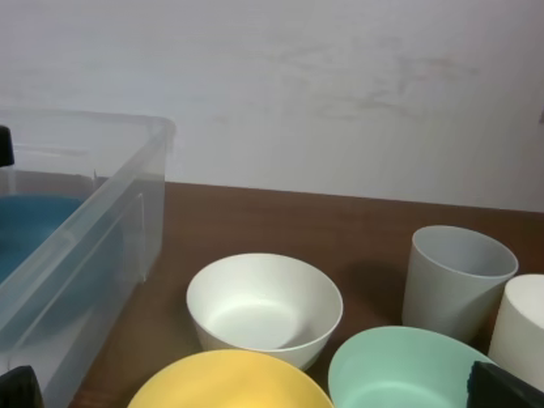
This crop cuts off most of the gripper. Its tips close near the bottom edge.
* **Euclidean distance to the white bowl at x=264, y=300 from fingertips:** 28.8 cm
* **the container at x=89, y=154 side relative to gripper (left/right):** Left
* **the container at x=89, y=154 approach-axis distance ahead of gripper:** 38.3 cm
